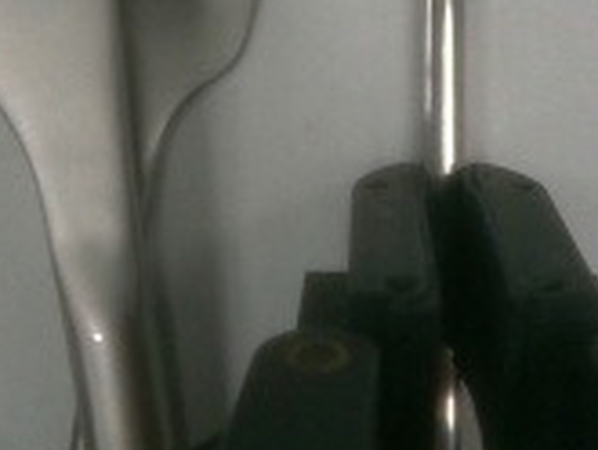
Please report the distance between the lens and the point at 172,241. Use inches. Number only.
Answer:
4.4
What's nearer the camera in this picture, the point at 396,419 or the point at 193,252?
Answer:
point at 396,419
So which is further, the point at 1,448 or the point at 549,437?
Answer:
point at 1,448
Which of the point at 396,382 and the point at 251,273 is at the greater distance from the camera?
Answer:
point at 251,273
